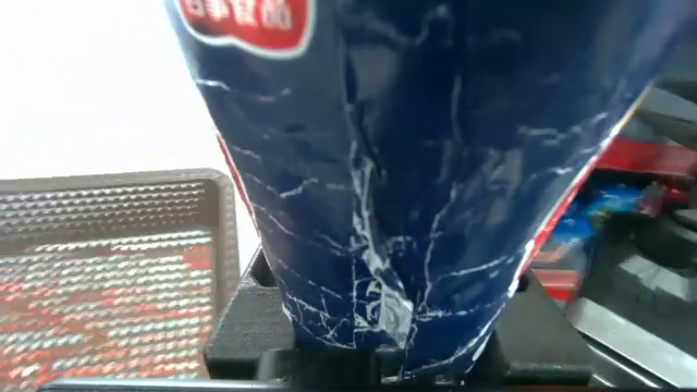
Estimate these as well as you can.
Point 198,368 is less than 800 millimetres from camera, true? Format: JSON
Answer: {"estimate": true}
